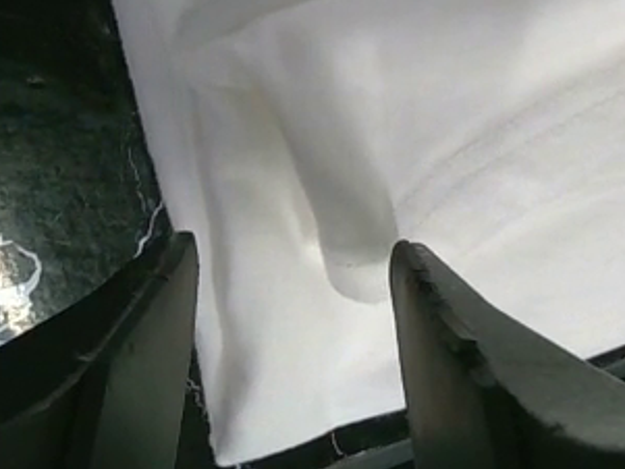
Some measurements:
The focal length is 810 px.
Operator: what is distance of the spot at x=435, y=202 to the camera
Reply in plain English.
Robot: The depth at the spot at x=435, y=202 is 159 mm.
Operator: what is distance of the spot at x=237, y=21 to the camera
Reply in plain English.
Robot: The depth at the spot at x=237, y=21 is 132 mm.
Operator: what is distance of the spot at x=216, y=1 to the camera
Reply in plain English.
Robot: The depth at the spot at x=216, y=1 is 128 mm.
